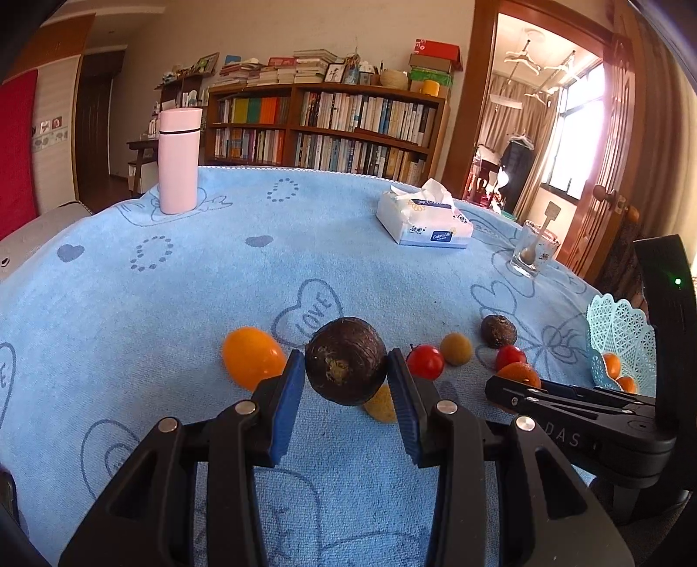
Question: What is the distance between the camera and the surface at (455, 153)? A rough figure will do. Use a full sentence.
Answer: The camera sees the surface at (455, 153) at a depth of 47 inches.

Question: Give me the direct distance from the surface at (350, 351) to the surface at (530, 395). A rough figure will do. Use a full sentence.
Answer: The vector from the surface at (350, 351) to the surface at (530, 395) has a length of 4 inches.

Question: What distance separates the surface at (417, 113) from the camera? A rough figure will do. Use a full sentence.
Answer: The distance from the camera to the surface at (417, 113) is 41 inches.

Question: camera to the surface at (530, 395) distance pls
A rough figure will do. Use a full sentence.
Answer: From the lens, the surface at (530, 395) is about 5 inches away.

